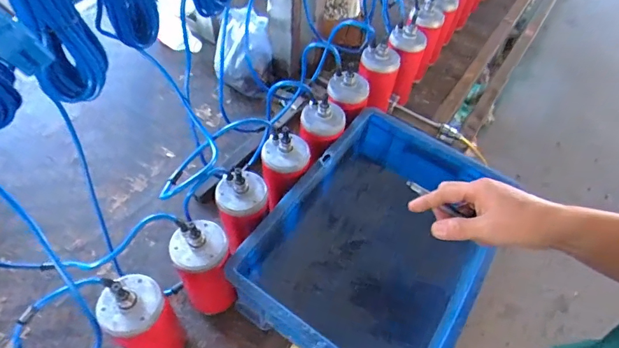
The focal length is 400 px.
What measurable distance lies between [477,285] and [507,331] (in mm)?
1073

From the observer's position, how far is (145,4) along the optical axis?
1.555ft

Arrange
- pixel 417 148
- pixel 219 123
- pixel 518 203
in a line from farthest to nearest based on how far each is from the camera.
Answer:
pixel 219 123 > pixel 417 148 > pixel 518 203

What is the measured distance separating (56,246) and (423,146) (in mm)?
653

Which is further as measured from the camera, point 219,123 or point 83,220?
point 219,123

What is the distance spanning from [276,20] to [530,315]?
4.385 ft

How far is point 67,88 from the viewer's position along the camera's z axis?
1.391 feet

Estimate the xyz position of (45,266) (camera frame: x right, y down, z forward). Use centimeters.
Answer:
(-42.8, 14.9, 65.3)

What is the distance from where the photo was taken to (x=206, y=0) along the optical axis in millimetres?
541

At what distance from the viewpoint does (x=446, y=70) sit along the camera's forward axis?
1024mm

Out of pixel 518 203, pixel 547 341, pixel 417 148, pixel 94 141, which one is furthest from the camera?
pixel 547 341

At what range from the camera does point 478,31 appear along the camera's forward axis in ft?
3.803

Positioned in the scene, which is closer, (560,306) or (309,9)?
(309,9)

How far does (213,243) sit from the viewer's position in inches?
21.00

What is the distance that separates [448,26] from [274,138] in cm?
60.5

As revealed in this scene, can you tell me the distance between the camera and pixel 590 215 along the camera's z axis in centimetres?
41.5

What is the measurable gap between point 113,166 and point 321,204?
1.385 ft

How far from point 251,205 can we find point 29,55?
34.3 centimetres

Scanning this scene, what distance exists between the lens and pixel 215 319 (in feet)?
2.110

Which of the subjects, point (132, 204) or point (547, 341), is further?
point (547, 341)

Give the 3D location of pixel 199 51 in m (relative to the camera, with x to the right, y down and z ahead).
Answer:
(-0.279, -0.308, 1.018)

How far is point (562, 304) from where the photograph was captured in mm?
1467

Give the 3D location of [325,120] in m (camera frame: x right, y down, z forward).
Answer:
(0.026, -0.089, 0.676)
